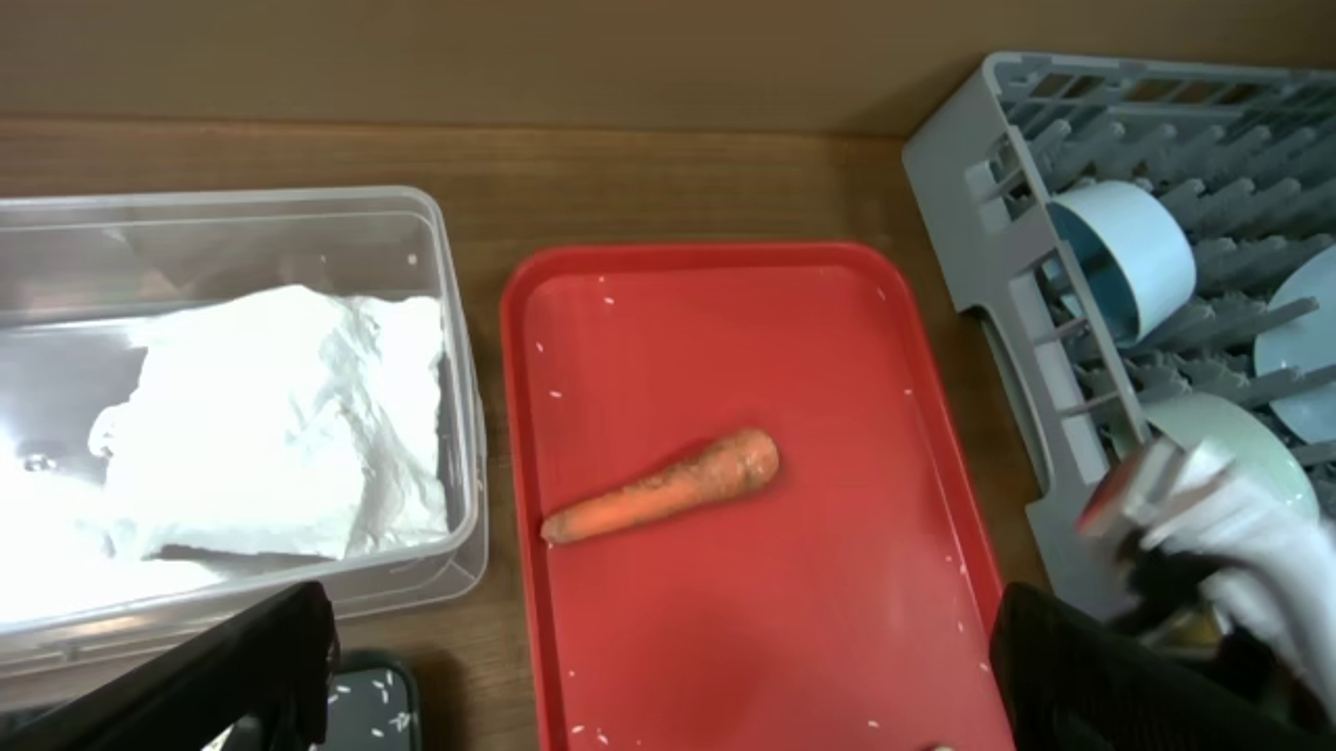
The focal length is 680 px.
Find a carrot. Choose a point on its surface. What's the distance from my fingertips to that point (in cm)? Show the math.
Where the fingertips would meet: pixel (662, 617), depth ~ 9.5 cm
Carrot: pixel (731, 470), depth ~ 39.7 cm
Forward = object depth - fingertip depth = 39.7 - 9.5 = 30.2 cm
Right of the fingertips ~ 3.7 cm
Down from the fingertips ~ 2.0 cm
Total distance = sqrt(forward**2 + right**2 + down**2) = sqrt(30.2**2 + 3.7**2 + 2.0**2) = 30.5 cm
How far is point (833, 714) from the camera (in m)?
0.394
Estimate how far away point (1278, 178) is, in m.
0.612
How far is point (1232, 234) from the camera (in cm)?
58.7
